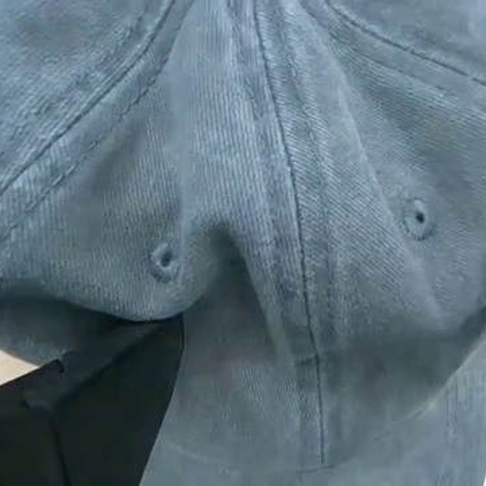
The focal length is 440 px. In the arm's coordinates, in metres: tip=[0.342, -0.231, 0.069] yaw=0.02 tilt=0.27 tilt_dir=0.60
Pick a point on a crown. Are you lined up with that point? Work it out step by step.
Crown: at (309, 203)
Going straight down, the gripper lands at: (339, 323)
Gap right in the picture ≈ -0.011 m
Gap up in the picture ≈ 0.032 m
Picture right, in the arm's axes = (cos(yaw), sin(yaw)) = (cos(0.02), sin(0.02)) = (1.000, 0.020)
Picture up, in the arm's axes = (-sin(yaw), cos(yaw)) = (-0.020, 1.000)
Move = gap right · picture right + gap up · picture up = -0.011 · (1.000, 0.020) + 0.032 · (-0.020, 1.000) = (-0.012, 0.032) m
New position = tip + move = (0.342, -0.231) + (-0.012, 0.032) = (0.330, -0.199) m
Distance to move = √((-0.012)² + 0.032²) = 0.034 m
Lined up (within 0.02 m)? 0.034 ≥ 0.02, so no
